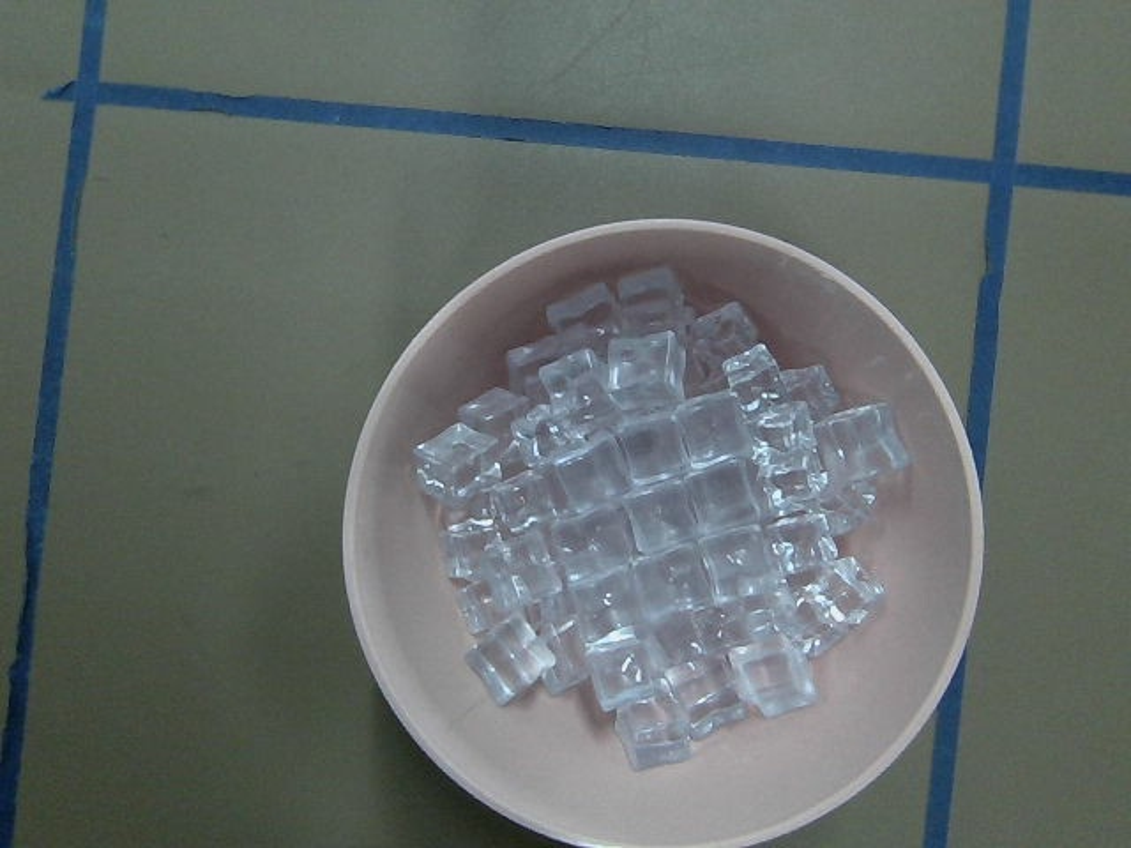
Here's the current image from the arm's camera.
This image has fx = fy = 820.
A string stretched from the ice at pixel (x=508, y=658) to the pink bowl at pixel (x=539, y=758) would measure 4 centimetres.
